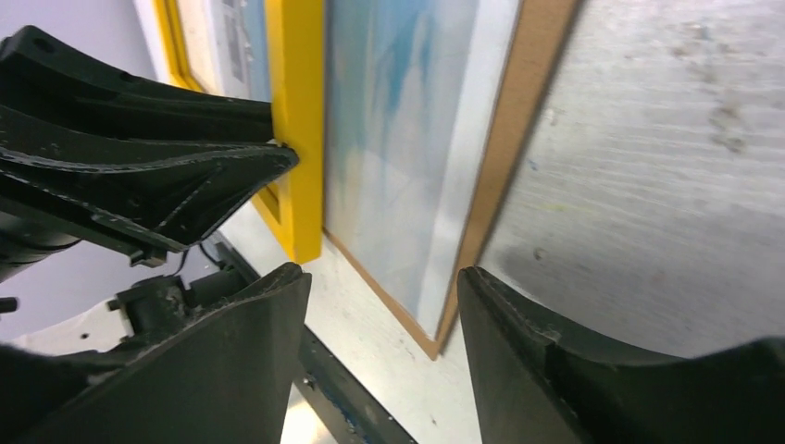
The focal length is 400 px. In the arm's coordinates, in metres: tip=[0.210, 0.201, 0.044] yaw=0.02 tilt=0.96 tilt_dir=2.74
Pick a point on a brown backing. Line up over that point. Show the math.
Brown backing: at (532, 65)
Where the gripper would land: (451, 237)
Gap right in the image ≈ 0.024 m
Gap up in the image ≈ 0.073 m
Image right, in the arm's axes = (cos(yaw), sin(yaw)) = (cos(0.02), sin(0.02)) = (1.000, 0.020)
Image up, in the arm's axes = (-sin(yaw), cos(yaw)) = (-0.020, 1.000)
Move = gap right · image right + gap up · image up = 0.024 · (1.000, 0.020) + 0.073 · (-0.020, 1.000) = (0.023, 0.073) m
New position = tip + move = (0.210, 0.201) + (0.023, 0.073) = (0.233, 0.274) m
Length of the move = √(0.023² + 0.073²) = 0.077 m
Lined up before the move (within 0.02 m)? 0.077 ≥ 0.02, so no
